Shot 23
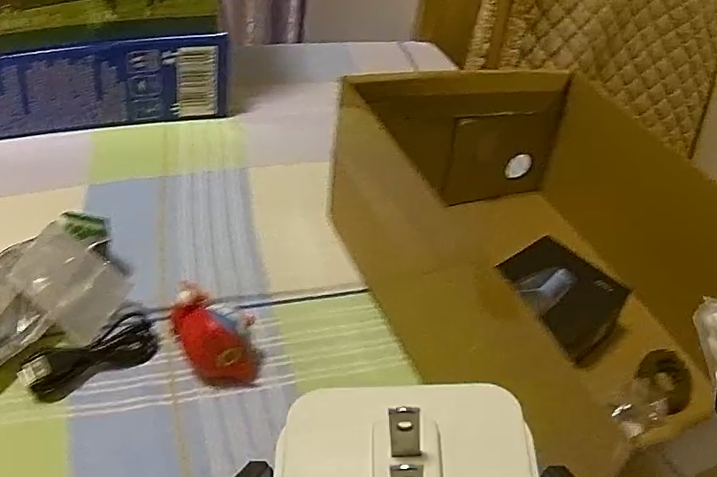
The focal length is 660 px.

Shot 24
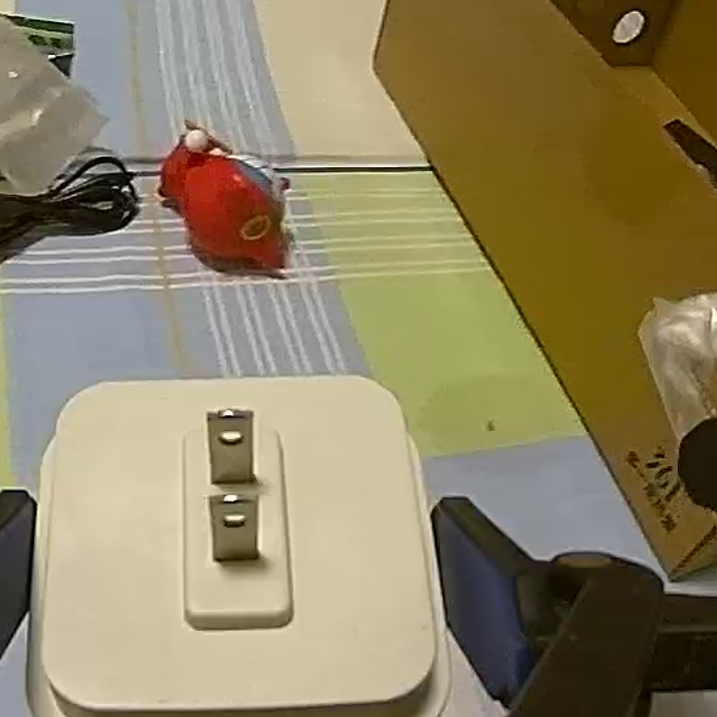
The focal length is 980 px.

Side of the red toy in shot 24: left.
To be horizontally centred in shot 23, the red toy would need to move right.
